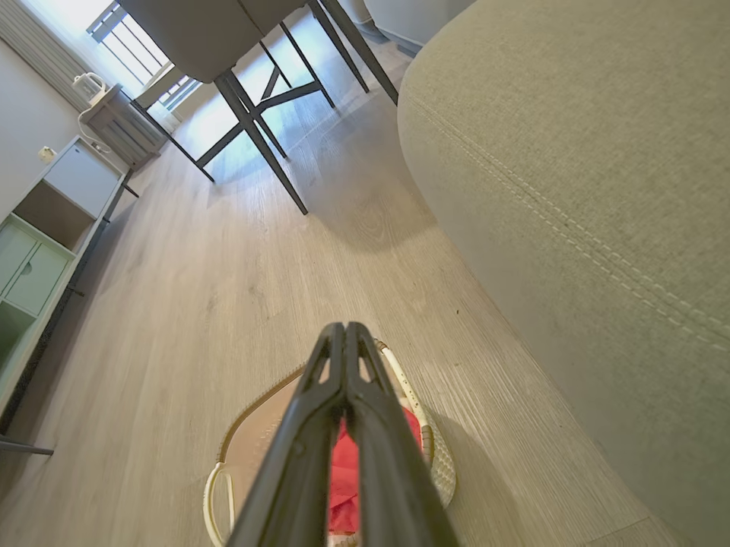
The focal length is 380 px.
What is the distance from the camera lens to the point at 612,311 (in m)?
0.205

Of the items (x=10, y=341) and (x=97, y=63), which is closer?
(x=10, y=341)

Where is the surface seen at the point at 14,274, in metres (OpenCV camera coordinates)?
(-1.456, 0.005, 1.441)

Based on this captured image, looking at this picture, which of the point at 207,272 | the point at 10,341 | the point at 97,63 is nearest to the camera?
the point at 207,272

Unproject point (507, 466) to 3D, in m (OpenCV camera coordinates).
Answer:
(0.169, 0.230, 0.454)

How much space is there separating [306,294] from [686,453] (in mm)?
738

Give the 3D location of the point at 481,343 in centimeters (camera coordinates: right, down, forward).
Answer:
(17.2, 10.3, 56.8)

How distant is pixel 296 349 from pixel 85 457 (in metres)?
0.761

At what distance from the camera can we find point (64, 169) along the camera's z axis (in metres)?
1.953

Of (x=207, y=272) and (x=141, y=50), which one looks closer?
(x=207, y=272)

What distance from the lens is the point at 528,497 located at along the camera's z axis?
0.425m

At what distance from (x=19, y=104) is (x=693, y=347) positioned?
10.998 feet

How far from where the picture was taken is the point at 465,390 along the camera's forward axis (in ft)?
1.767

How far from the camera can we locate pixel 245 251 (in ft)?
3.859

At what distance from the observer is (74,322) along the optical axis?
1740 mm

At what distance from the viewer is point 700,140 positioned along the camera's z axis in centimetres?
18.6

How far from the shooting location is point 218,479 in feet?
1.574

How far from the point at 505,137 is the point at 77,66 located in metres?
3.404

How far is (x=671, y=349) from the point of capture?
0.182 meters

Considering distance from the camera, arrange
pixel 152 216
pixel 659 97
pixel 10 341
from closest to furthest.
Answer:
pixel 659 97 → pixel 10 341 → pixel 152 216

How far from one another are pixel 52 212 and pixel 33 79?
1.370 m

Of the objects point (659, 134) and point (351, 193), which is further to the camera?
point (351, 193)

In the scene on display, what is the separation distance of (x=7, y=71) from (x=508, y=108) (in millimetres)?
3409
